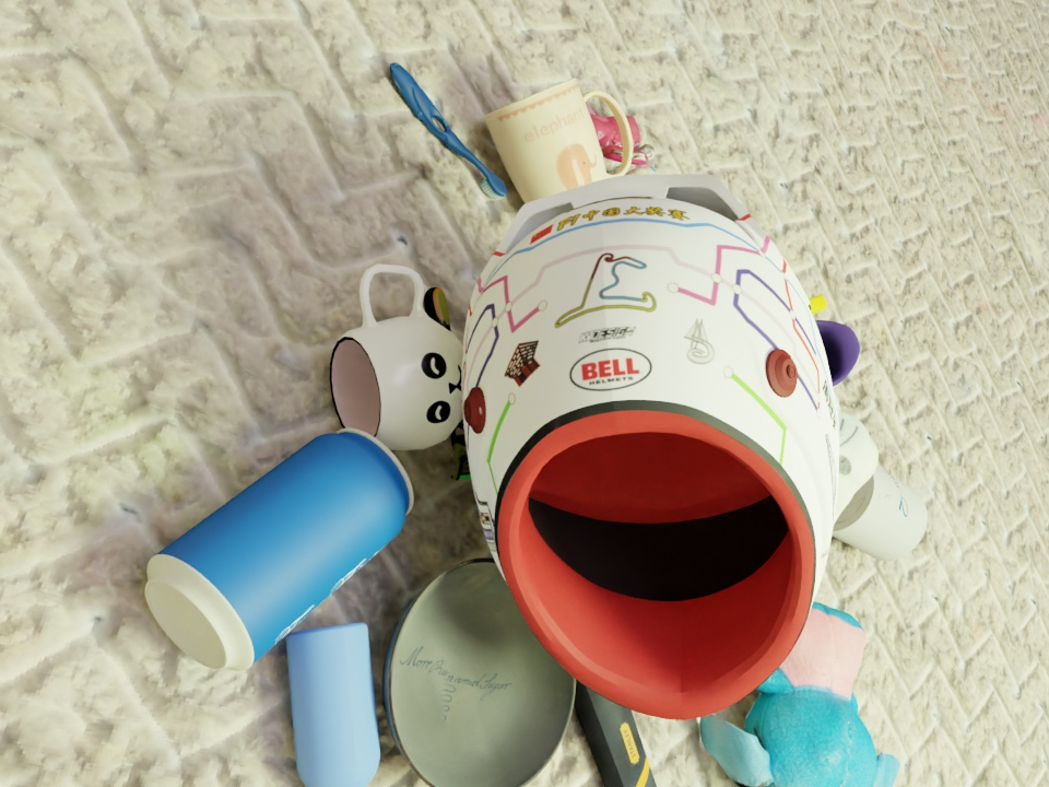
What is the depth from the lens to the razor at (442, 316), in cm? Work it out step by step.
Edges: (434, 287), (464, 479)
Physical size parallel to the image plane ≈ 14.2 cm
Size in the image = √((464 - 434)² + (479 - 287)²) = 194 px
Focal length ≈ 1000 px
Distance = focal length · physical size / size in the image = 1000 · 14.2 / 194 = 73.2 cm
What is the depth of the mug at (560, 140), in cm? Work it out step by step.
Edges: (503, 165), (626, 115)
Physical size parallel to the image plane ≈ 11.0 cm
Size in the image = √((626 - 503)² + (165 - 115)²) = 133 px
Distance = focal length · physical size / size in the image = 1000 · 11.0 / 133 = 82.7 cm
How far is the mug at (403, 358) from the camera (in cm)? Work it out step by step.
Edges: (395, 265), (395, 451)
Physical size parallel to the image plane ≈ 12.2 cm
Size in the image = 451 - 265 = 186 px
Distance = focal length · physical size / size in the image = 1000 · 12.2 / 186 = 65.6 cm
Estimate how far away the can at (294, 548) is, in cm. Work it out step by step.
Edges: (167, 636), (399, 462)
Physical size parallel to the image plane ≈ 16.8 cm
Size in the image = √((399 - 167)² + (636 - 462)²) = 290 px
Distance = focal length · physical size / size in the image = 1000 · 16.8 / 290 = 57.9 cm
